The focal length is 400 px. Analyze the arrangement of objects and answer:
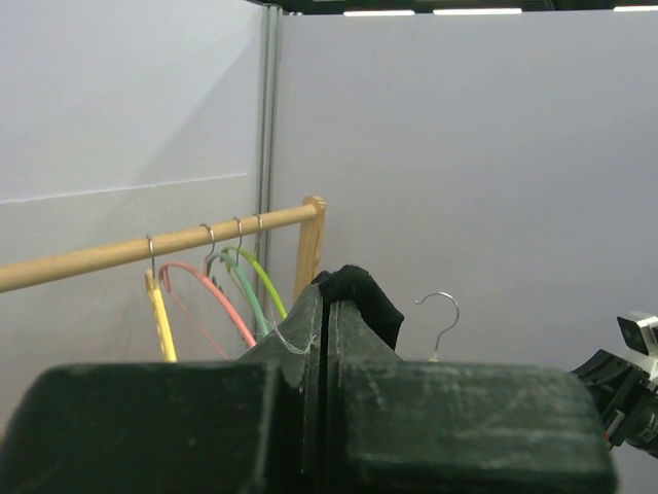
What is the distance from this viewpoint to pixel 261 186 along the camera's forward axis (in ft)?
3.305

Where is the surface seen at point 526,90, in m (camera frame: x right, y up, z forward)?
(0.331, 0.266, 0.669)

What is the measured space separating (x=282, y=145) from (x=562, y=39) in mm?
596

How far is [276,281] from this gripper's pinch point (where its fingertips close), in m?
0.946

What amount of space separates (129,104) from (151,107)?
4.3cm

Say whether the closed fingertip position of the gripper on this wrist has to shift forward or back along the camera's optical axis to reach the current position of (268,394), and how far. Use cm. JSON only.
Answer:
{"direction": "back", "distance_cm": 11.2}

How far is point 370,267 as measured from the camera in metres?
0.920

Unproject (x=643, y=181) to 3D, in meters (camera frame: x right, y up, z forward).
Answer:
(0.483, 0.104, 0.614)

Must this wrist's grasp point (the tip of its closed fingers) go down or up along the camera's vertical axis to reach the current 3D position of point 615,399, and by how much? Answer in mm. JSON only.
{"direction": "down", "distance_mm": 143}

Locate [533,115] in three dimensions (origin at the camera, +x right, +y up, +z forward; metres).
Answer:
(0.343, 0.224, 0.673)

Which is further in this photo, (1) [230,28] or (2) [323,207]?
(1) [230,28]

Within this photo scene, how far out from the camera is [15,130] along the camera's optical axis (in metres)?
0.566

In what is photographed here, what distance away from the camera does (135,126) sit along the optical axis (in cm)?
70.9

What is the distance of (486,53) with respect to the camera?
2.258 ft

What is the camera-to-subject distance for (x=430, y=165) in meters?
0.788

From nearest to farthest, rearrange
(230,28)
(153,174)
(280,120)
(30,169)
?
1. (30,169)
2. (153,174)
3. (230,28)
4. (280,120)

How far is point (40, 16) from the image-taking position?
0.556 meters

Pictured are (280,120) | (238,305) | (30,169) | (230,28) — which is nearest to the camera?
(30,169)

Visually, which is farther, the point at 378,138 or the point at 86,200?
the point at 378,138

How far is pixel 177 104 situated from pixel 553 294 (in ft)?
2.576

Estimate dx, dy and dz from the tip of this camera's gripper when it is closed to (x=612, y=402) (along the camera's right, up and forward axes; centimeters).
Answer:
(30.3, -14.7, 27.4)

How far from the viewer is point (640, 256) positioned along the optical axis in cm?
63.9

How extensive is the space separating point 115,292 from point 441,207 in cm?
64.8

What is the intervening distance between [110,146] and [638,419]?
82.7cm

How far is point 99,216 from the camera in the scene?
27.38 inches

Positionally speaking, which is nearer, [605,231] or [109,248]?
[109,248]

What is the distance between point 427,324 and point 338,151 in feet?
1.396
